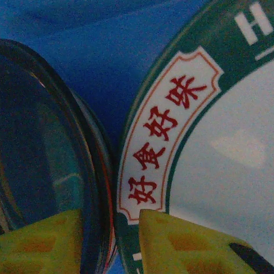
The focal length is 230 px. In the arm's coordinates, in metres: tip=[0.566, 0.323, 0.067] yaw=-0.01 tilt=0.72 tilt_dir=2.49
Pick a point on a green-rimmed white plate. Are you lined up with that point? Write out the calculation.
Green-rimmed white plate: at (223, 141)
Where the gripper would land, going straight down: (110, 221)
Offset right in the image ≈ 0.038 m
Offset up in the image ≈ 0.032 m
Image right, in the arm's axes = (cos(yaw), sin(yaw)) = (cos(-0.01), sin(-0.01)) = (1.000, -0.010)
Image up, in the arm's axes = (-sin(yaw), cos(yaw)) = (0.010, 1.000)
Move = offset right × image right + offset up × image up = 0.038 × (1.000, -0.010) + 0.032 × (0.010, 1.000) = (0.038, 0.032) m
Goal = tip + move = (0.566, 0.323) + (0.038, 0.032) = (0.604, 0.355) m
Length of the move = √(0.038² + 0.032²) = 0.050 m
Lined up (within 0.02 m)? 0.050 ≥ 0.02, so no
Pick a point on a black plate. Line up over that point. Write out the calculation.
Black plate: at (25, 145)
Where the gripper would land, going straight down: (110, 221)
Offset right in the image ≈ -0.068 m
Offset up in the image ≈ 0.027 m
Image right, in the arm's axes = (cos(yaw), sin(yaw)) = (cos(-0.01), sin(-0.01)) = (1.000, -0.010)
Image up, in the arm's axes = (-sin(yaw), cos(yaw)) = (0.010, 1.000)
Move = offset right × image right + offset up × image up = -0.068 × (1.000, -0.010) + 0.027 × (0.010, 1.000) = (-0.068, 0.028) m
Goal = tip + move = (0.566, 0.323) + (-0.068, 0.028) = (0.498, 0.351) m
Length of the move = √((-0.068)² + 0.028²) = 0.074 m
Already lined up (within 0.02 m)? 0.074 ≥ 0.02, so no
